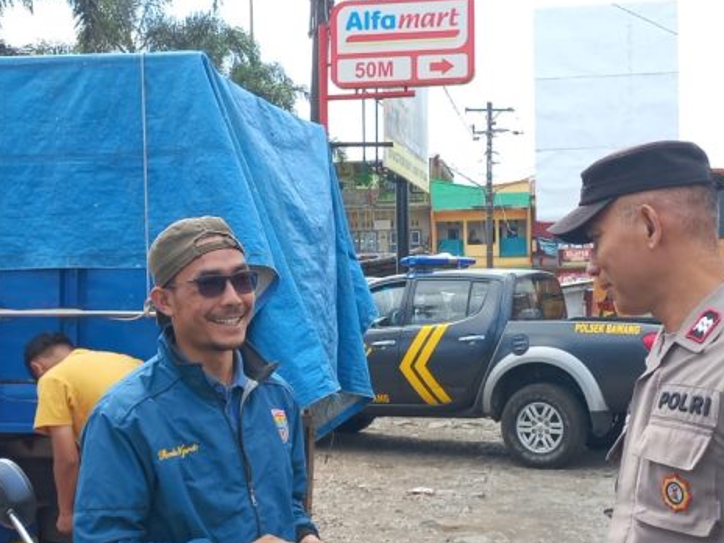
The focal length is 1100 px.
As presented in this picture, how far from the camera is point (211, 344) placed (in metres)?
2.33

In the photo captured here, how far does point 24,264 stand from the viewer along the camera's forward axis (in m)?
5.33

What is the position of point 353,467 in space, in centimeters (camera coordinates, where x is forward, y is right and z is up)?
(1039, -8, -186)

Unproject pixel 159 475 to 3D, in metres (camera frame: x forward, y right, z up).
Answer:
(2.26, -0.41, -0.42)

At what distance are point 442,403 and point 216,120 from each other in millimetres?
5894

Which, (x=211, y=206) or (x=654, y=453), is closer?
(x=654, y=453)

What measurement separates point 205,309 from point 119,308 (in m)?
3.06

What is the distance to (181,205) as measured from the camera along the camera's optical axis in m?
5.11

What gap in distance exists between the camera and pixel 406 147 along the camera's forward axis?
25149mm

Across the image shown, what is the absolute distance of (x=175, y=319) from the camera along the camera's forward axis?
2.37 metres

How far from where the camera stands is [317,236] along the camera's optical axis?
18.9ft

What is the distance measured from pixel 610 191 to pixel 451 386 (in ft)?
28.1

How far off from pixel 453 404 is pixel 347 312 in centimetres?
457

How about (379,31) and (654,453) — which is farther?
(379,31)

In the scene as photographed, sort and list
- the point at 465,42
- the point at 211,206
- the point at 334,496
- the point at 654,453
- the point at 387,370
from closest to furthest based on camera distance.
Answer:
the point at 654,453
the point at 211,206
the point at 334,496
the point at 387,370
the point at 465,42

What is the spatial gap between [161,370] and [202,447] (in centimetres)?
18

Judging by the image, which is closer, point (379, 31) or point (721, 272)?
point (721, 272)

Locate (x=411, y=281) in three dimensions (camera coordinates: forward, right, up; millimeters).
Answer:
(10893, 492, -105)

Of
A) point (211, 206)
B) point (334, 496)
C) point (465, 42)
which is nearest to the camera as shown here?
point (211, 206)

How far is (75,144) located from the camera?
532 centimetres

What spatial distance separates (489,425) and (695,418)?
11945 millimetres

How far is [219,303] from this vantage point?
233 centimetres

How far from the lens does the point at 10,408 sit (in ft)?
17.7
